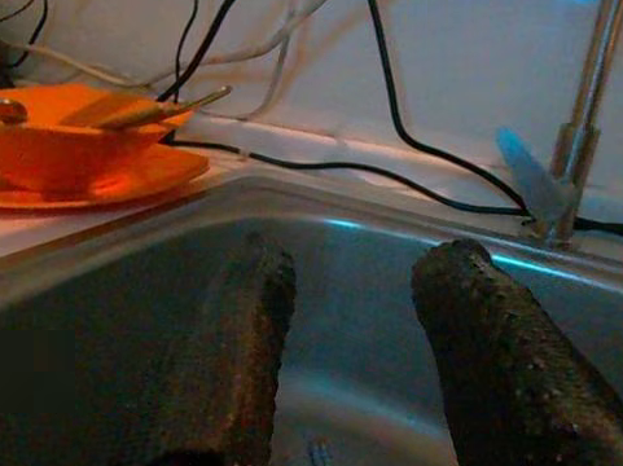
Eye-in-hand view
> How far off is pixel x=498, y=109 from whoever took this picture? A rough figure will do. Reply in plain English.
Pixel x=498, y=109 sits 429 mm from the camera.
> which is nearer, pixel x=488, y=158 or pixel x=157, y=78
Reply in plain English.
Checking pixel x=488, y=158 against pixel x=157, y=78, the one with less depth is pixel x=488, y=158.
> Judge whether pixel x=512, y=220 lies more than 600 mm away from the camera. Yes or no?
no
